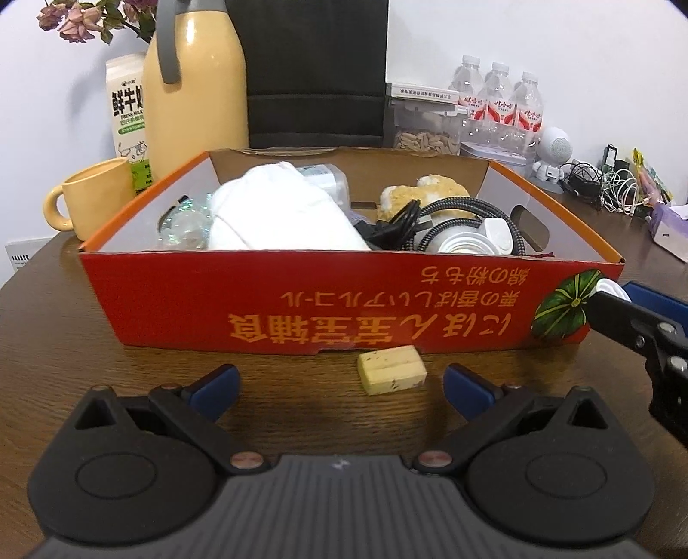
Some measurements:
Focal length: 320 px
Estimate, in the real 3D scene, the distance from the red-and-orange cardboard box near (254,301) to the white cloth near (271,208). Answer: About 6 cm.
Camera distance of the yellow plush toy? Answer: Depth: 25 cm.
